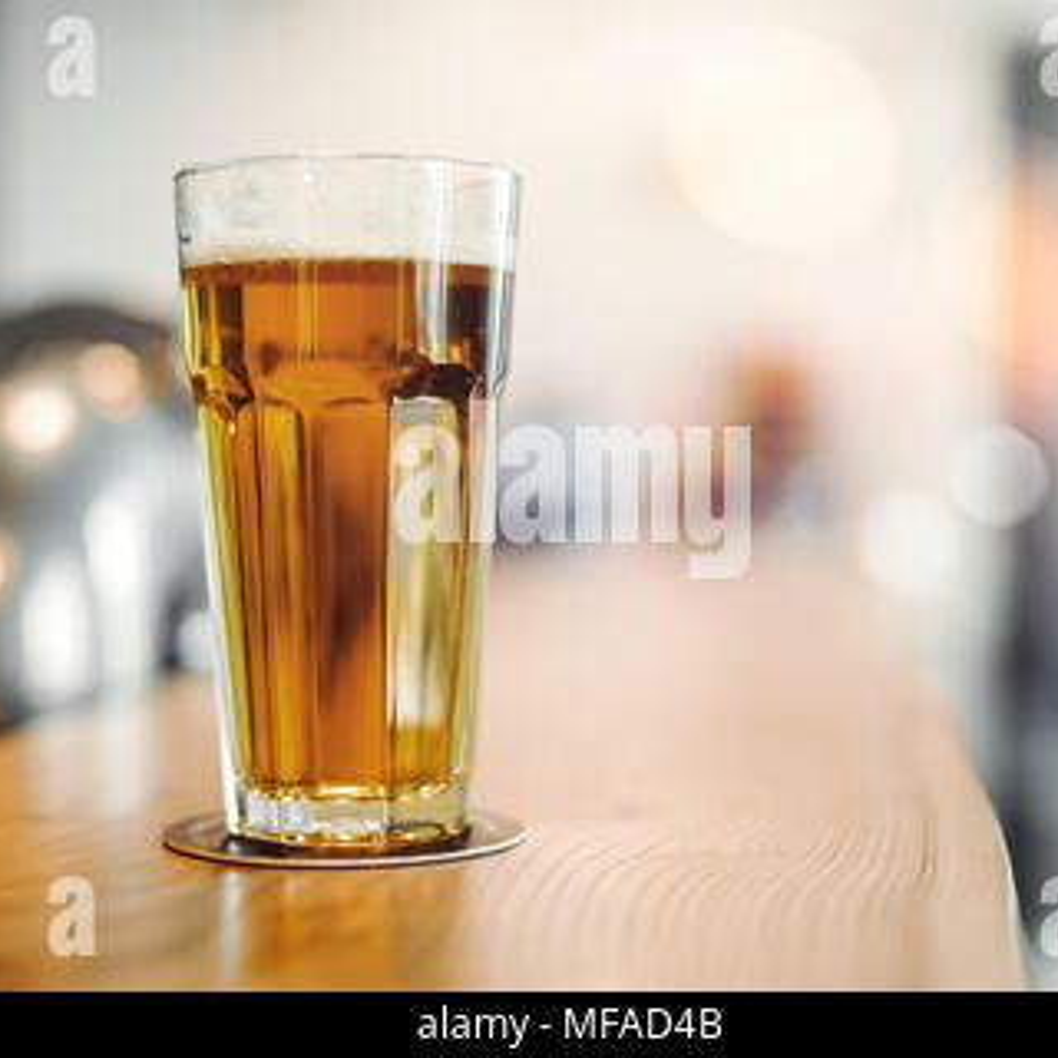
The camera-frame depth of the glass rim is 674 millimetres.
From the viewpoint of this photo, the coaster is 647 millimetres away.
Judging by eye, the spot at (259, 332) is 697 millimetres from the camera.
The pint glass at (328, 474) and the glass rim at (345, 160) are 79 millimetres apart.
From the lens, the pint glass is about 700 millimetres away.
